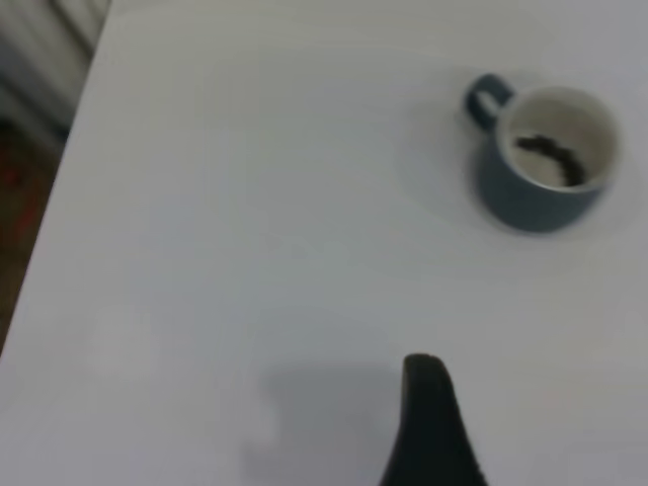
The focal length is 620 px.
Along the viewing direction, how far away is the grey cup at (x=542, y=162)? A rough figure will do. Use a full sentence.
The camera is separated from the grey cup at (x=542, y=162) by 18 in.
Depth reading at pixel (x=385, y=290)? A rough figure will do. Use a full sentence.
The depth of pixel (x=385, y=290) is 19 in.
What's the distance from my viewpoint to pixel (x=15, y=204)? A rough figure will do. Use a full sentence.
Along the camera's viewing axis, pixel (x=15, y=204) is 50 in out.
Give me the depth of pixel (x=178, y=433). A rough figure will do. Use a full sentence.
Looking through the camera, pixel (x=178, y=433) is about 19 in away.
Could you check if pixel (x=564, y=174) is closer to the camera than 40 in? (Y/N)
Y
